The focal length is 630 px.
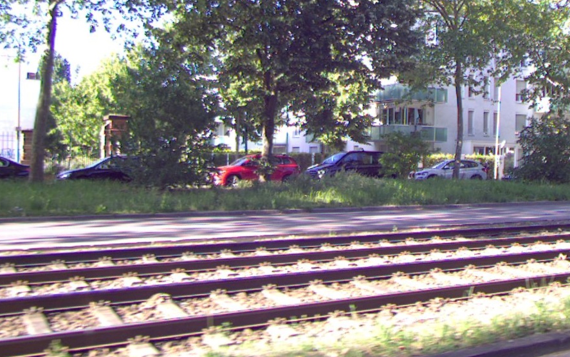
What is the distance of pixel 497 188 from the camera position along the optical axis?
24.4 meters

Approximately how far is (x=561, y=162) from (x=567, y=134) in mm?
1487

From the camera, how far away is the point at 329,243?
11.3 meters

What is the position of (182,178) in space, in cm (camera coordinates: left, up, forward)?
(334, 3, 2115)

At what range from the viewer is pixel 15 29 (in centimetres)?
2560

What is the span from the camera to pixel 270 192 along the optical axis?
782 inches

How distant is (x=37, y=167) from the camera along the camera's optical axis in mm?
22277

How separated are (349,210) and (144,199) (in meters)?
5.71

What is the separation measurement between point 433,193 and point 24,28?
17.1m

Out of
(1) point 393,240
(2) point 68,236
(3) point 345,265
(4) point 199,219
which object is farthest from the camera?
(4) point 199,219

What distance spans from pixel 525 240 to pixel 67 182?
14072mm

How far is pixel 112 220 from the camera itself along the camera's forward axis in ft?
47.8

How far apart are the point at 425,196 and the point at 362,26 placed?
22.4ft

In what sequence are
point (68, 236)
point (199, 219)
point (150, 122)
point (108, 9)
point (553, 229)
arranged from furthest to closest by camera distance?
point (108, 9), point (150, 122), point (199, 219), point (553, 229), point (68, 236)

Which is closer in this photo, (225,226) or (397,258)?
(397,258)

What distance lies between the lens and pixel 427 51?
29.9m

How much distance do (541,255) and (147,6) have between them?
62.0 ft

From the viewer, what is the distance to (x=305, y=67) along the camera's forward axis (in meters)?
24.9

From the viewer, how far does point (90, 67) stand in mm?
74022

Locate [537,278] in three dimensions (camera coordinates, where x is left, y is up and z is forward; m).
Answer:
(-3.12, -1.18, 7.69)

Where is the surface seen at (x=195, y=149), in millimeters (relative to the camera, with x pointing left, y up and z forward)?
(2987, 956, 21567)

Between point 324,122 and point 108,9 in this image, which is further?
point 324,122

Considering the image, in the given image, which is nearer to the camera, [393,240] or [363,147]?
[393,240]
